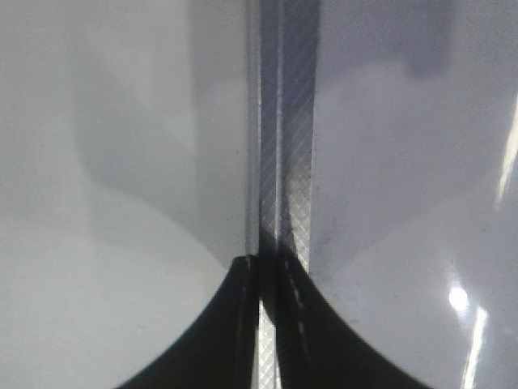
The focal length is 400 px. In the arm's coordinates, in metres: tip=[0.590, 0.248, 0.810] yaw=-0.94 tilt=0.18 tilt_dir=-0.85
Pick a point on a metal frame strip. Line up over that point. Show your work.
Metal frame strip: pixel (283, 162)
Where the gripper would land: (259, 272)
Error right in the image ≈ 0.007 m
Error up in the image ≈ 0.038 m
Image right, in the arm's axes = (cos(yaw), sin(yaw)) = (cos(-0.94), sin(-0.94)) = (0.590, -0.808)
Image up, in the arm's axes = (-sin(yaw), cos(yaw)) = (0.808, 0.590)
Move = error right · image right + error up · image up = 0.007 · (0.590, -0.808) + 0.038 · (0.808, 0.590) = (0.035, 0.017) m
Target = tip + move = (0.590, 0.248) + (0.035, 0.017) = (0.625, 0.265) m
Distance to move = √(0.035² + 0.017²) = 0.039 m
Lined up already (within 0.02 m)? 0.039 ≥ 0.02, so no
